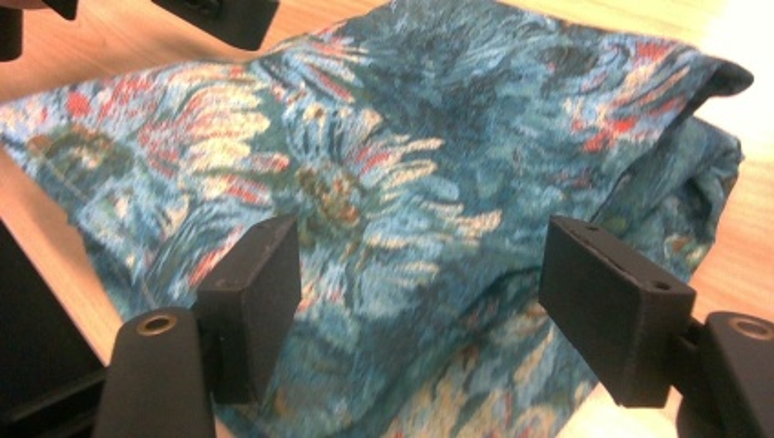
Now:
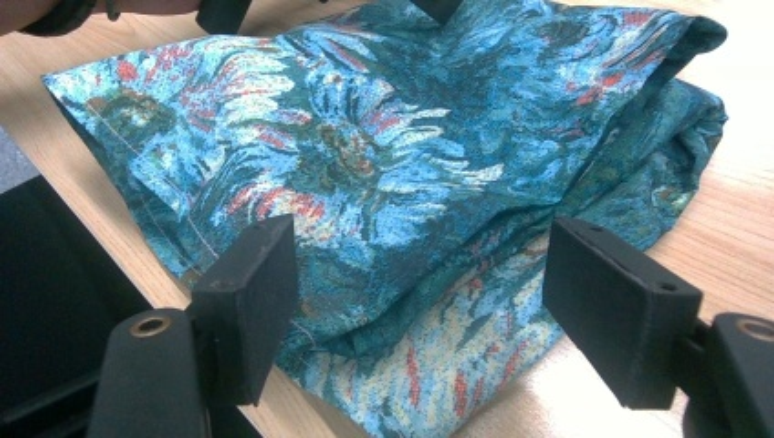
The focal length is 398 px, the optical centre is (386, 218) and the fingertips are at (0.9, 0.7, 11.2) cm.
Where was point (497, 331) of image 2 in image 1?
[496, 415]
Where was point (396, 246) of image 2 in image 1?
[384, 318]
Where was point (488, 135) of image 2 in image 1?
[485, 176]
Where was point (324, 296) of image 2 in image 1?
[301, 387]
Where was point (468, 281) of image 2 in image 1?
[462, 350]
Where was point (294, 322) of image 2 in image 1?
[267, 425]
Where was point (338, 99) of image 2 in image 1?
[320, 137]
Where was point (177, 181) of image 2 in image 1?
[134, 233]
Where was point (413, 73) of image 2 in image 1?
[404, 98]
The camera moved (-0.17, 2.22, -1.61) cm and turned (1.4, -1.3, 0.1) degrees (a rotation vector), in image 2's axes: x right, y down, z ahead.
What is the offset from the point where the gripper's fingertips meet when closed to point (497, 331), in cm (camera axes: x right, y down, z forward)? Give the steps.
In image 1: (496, 415)
Lens distortion: small
Without the rotation = (496, 415) rotated by (-1.4, 1.3, -0.1) degrees = (508, 428)
Disparity in y = 428 - 331 = 97 px
Pixels from centre = 428 - 218 = 210 px
Depth = (focal length · move down - pixels from centre · move ahead) / disparity = (398 · 2.22 - 210 · (-1.61)) / 97 = (883.56 - (-338.1)) / 97 = 1221.66 / 97 = 12.6 cm
Right of the camera = (x - centre x) · depth / focal length = (497 - 386) · 12.6 / 398 = 3.5 cm
Down from the camera = (y - centre y) · depth / focal length = (331 - 218) · 12.6 / 398 = 3.6 cm
Offset = (right, down, depth) - fingertips = (3.5, 3.6, 12.6) - (0.9, 0.7, 11.2) = (2.6, 2.9, 1.4) cm
Would closing now pinch that exact spot? no
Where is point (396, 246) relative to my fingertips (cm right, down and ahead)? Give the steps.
In image 1: (384, 318)
Lens distortion: small
Without the rotation = (384, 318) rotated by (-1.4, 1.3, -0.1) degrees = (393, 328)
Disparity in y = 328 - 246 = 82 px
Pixels from centre = 328 - 218 = 110 px
Depth = (focal length · move down - pixels from centre · move ahead) / disparity = (398 · 2.22 - 110 · (-1.61)) / 82 = (883.56 - (-177.1)) / 82 = 1060.66 / 82 = 12.9 cm
Right of the camera = (x - centre x) · depth / focal length = (396 - 386) · 12.9 / 398 = 0.3 cm
Down from the camera = (y - centre y) · depth / focal length = (246 - 218) · 12.9 / 398 = 0.9 cm
Offset = (right, down, depth) - fingertips = (0.3, 0.9, 12.9) - (0.9, 0.7, 11.2) = (-0.6, 0.2, 1.7) cm
Would closing now pinch that exact spot? no
